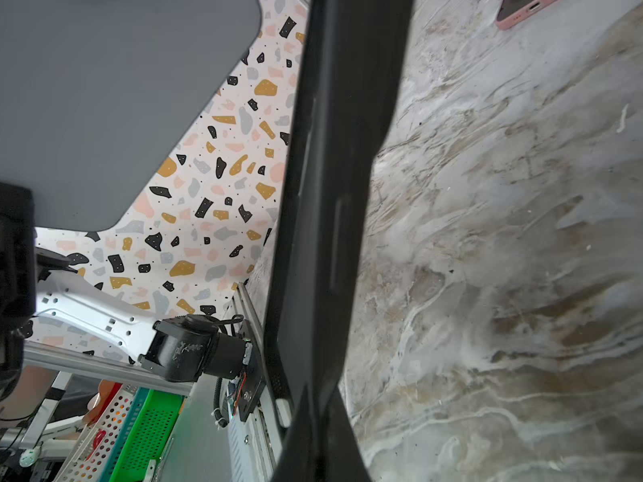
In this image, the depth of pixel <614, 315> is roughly 5.1 in.
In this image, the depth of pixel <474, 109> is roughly 10.3 in.
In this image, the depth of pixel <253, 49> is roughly 27.6 in.
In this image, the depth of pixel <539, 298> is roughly 6.2 in.
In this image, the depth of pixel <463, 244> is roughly 8.4 in.
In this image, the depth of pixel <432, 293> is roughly 8.6 in.
